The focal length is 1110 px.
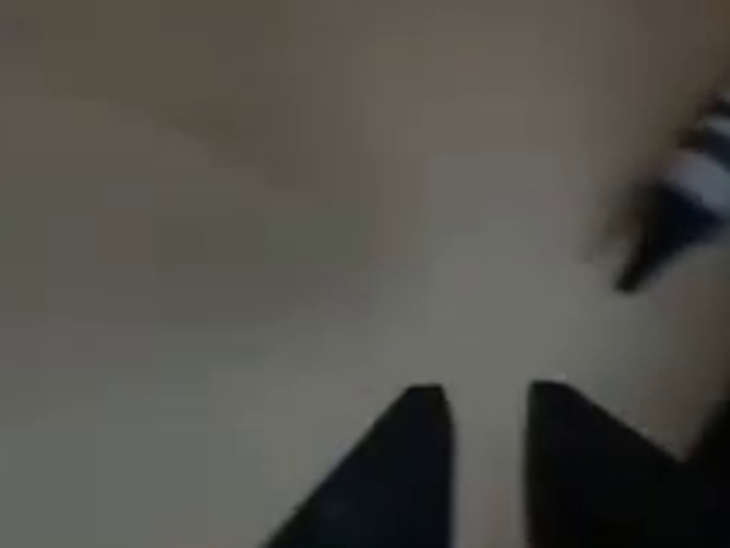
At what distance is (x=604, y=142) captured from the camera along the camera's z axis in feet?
0.36

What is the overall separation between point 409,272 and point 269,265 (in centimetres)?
1.5

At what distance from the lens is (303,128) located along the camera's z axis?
0.323ft

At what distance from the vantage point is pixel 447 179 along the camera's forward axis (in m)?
0.11

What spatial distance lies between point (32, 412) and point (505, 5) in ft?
0.19

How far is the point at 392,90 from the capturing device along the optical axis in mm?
100

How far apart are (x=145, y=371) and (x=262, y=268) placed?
1.5 cm

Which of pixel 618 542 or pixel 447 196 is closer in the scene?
pixel 618 542

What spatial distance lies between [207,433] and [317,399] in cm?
1.2

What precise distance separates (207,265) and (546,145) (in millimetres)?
35

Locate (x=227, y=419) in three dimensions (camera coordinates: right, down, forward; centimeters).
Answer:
(-1.4, 1.4, 11.2)

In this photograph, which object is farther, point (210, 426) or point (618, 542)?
point (210, 426)

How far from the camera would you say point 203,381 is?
0.357 feet

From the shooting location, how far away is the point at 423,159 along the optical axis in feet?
0.34

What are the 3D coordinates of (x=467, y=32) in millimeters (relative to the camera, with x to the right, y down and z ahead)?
(9, -22, 99)

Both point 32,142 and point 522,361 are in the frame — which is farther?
point 522,361

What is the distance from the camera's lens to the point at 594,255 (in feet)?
0.38

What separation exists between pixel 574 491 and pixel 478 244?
3.1 centimetres

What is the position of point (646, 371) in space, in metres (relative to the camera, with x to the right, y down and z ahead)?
(0.032, 0.011, 0.128)

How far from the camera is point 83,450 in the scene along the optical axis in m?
0.11

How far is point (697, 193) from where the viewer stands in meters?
0.11
